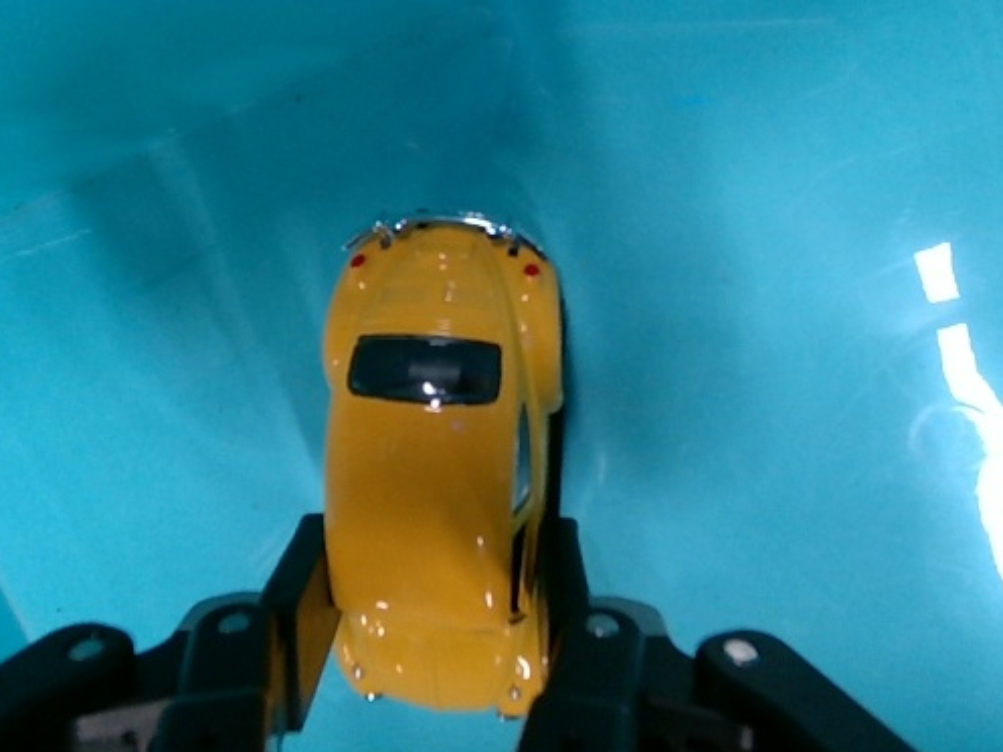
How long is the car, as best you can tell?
~9.3 centimetres
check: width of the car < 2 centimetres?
No
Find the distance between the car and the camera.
~13.5 centimetres
